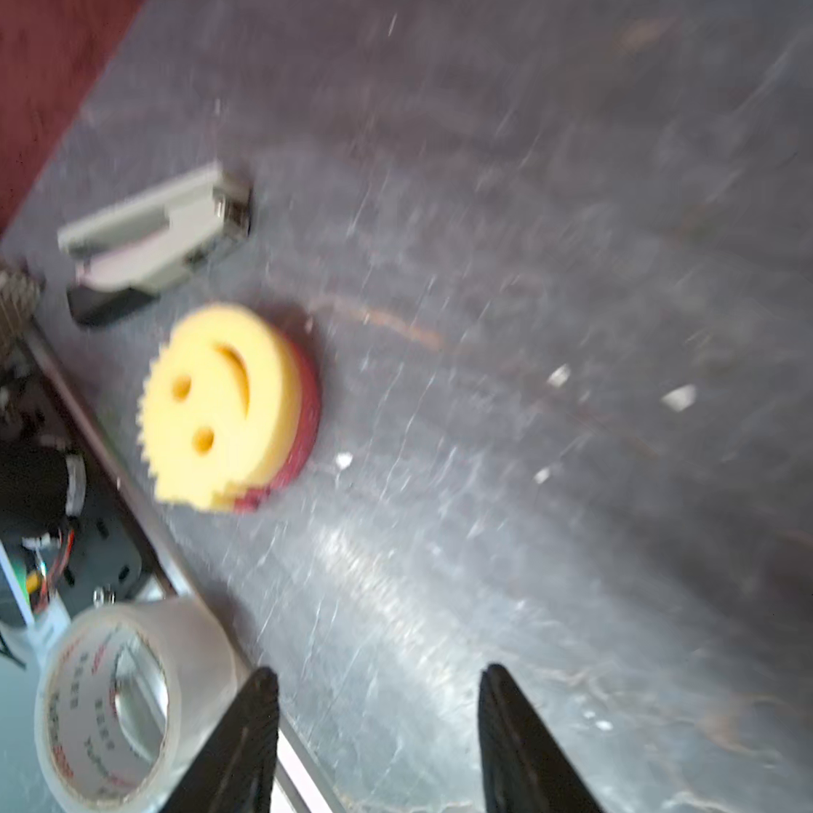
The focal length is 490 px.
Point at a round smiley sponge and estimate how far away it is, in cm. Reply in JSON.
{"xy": [227, 417], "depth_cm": 25.6}
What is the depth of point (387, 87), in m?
0.295
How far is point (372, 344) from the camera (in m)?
0.272
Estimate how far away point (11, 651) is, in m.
0.349
